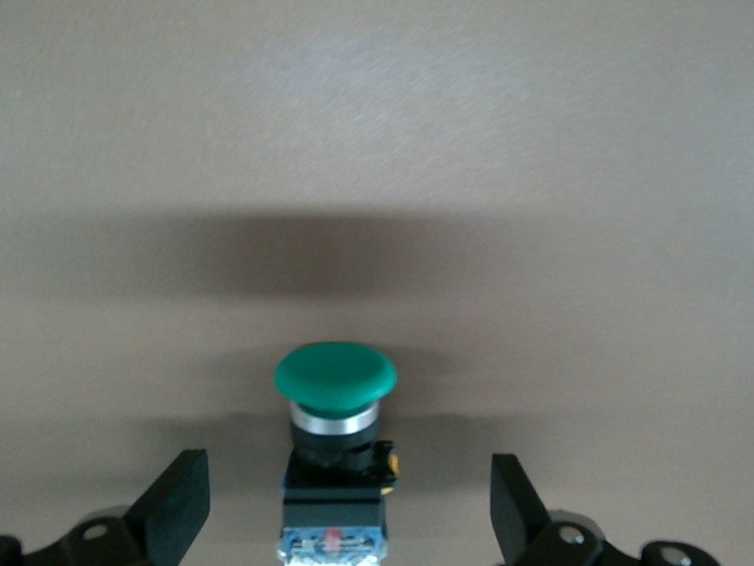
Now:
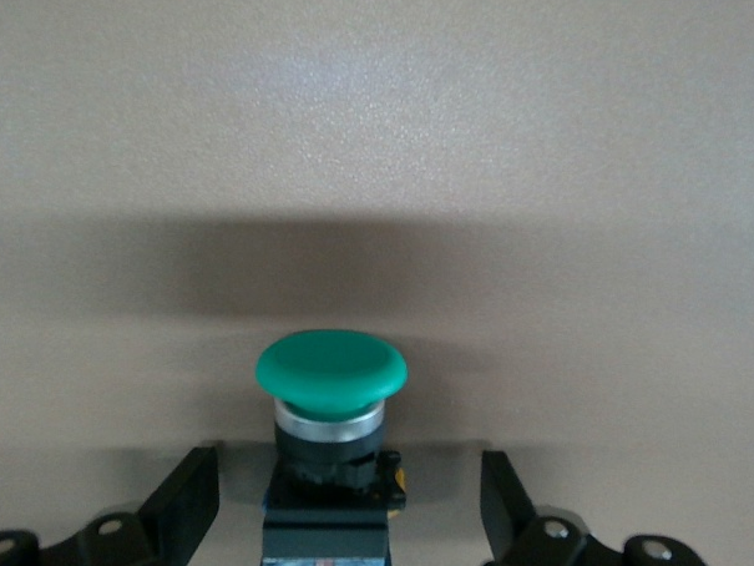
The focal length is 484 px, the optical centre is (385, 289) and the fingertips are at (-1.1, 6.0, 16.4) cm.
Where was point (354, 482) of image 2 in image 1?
[355, 466]
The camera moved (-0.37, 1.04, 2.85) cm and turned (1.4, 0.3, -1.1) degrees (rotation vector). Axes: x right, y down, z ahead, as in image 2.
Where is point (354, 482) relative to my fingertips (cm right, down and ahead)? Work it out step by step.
In image 1: (355, 466)
Lens distortion: small
Corrected for the turn = (355, 466) rotated by (-1.4, -0.3, 1.1) degrees = (349, 479)
Disparity in x = 349 − 354 = -5 px, too small to triangulate
Depth by eye ≈ 12.2 cm
Right of the camera = (x − centre x) × depth ÷ focal length = (354 − 385) × 12.2 ÷ 484 = -0.8 cm
Down from the camera = (y − centre y) × depth ÷ focal length = (482 − 289) × 12.2 ÷ 484 = 4.9 cm
From the fingertips = (right, down, depth) − fingertips = (-0.8, 4.9, 12.2) − (-1.1, 6.0, 16.4) = (0.3, -1.1, -4.2) cm
Would closing now pinch that exact spot? maybe
